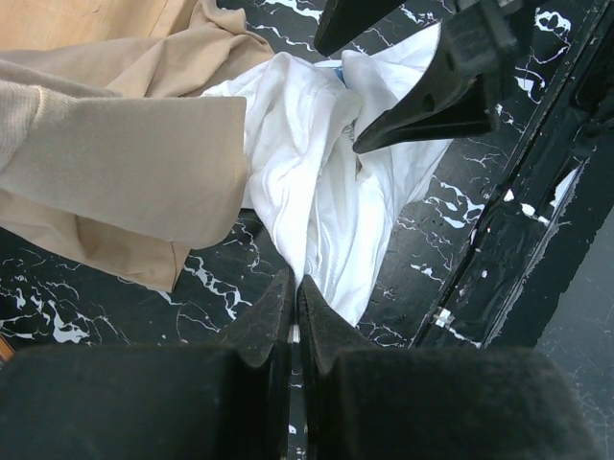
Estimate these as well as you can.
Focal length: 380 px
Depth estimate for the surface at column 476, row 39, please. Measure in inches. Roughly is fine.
Around 5 in.
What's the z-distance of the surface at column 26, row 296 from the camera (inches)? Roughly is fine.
Around 16 in.
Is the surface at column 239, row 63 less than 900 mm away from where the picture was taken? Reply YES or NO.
YES.
